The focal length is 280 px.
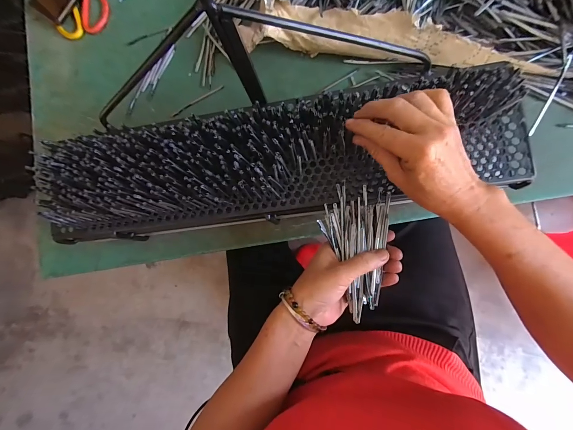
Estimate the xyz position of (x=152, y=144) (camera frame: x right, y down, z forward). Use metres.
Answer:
(-0.160, -0.083, 0.331)

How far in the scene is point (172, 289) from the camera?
110.3 cm

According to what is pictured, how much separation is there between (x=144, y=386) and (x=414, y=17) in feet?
4.565

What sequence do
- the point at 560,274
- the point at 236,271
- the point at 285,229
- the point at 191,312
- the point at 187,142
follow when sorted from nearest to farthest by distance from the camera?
1. the point at 560,274
2. the point at 187,142
3. the point at 285,229
4. the point at 236,271
5. the point at 191,312

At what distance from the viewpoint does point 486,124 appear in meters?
0.323

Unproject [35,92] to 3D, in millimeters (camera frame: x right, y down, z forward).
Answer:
(-461, -225, 510)

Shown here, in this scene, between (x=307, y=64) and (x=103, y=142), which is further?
(x=307, y=64)

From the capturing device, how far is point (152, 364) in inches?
43.21

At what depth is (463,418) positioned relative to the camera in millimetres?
234

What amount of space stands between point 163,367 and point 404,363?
1.057m

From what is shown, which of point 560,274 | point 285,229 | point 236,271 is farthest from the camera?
point 236,271

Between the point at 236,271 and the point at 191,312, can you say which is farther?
the point at 191,312

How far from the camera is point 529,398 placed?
89.5cm

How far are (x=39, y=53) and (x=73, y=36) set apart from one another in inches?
2.78

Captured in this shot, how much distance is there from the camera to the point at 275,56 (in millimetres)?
444

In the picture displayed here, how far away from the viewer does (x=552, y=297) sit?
0.788 ft

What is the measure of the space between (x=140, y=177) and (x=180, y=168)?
52 mm

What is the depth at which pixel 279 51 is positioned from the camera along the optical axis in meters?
0.444

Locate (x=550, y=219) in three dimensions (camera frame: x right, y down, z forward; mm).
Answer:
(886, 17, 934)

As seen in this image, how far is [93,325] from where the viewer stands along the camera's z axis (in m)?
1.164

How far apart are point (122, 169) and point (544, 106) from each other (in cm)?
56.7

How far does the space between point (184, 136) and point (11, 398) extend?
1589 millimetres

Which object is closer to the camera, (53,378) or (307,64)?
(307,64)
